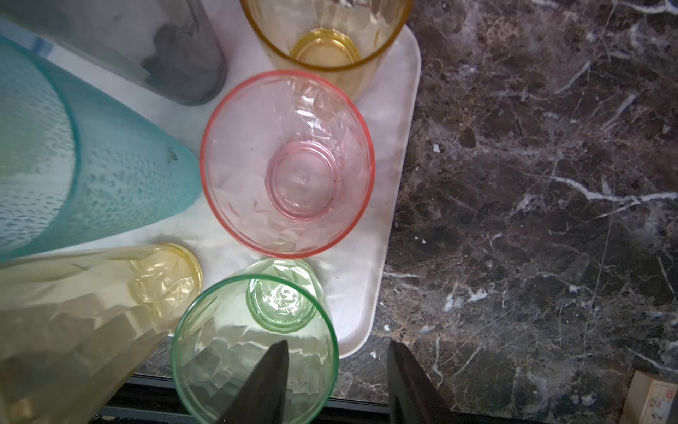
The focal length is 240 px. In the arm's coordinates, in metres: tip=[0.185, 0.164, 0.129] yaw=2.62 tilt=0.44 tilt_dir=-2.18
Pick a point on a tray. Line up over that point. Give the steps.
Tray: at (349, 267)
Where the gripper would land: (331, 275)
Error right in the image ≈ 0.017 m
Error up in the image ≈ 0.007 m
Image right, in the arm's axes = (cos(yaw), sin(yaw)) = (cos(2.62), sin(2.62)) = (-0.867, 0.498)
Image up, in the arm's axes = (-sin(yaw), cos(yaw)) = (-0.498, -0.867)
Move = error right × image right + error up × image up = 0.017 × (-0.867, 0.498) + 0.007 × (-0.498, -0.867) = (-0.018, 0.002) m
New position = tip + move = (0.185, 0.164) + (-0.018, 0.002) = (0.167, 0.166) m
Length of the move = √((-0.018)² + 0.002²) = 0.018 m
Already lined up (within 0.02 m)? 0.018 < 0.02, so yes
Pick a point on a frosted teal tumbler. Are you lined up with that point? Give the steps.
Frosted teal tumbler: at (97, 175)
Where the gripper would land: (331, 275)
Error right in the image ≈ -0.096 m
Error up in the image ≈ 0.066 m
Image right, in the arm's axes = (cos(yaw), sin(yaw)) = (cos(2.62), sin(2.62)) = (-0.867, 0.498)
Image up, in the arm's axes = (-sin(yaw), cos(yaw)) = (-0.498, -0.867)
Move = error right × image right + error up × image up = -0.096 × (-0.867, 0.498) + 0.066 × (-0.498, -0.867) = (0.050, -0.105) m
New position = tip + move = (0.185, 0.164) + (0.050, -0.105) = (0.235, 0.059) m
Length of the move = √(0.050² + (-0.105)²) = 0.116 m
Lined up (within 0.02 m)? 0.116 ≥ 0.02, so no
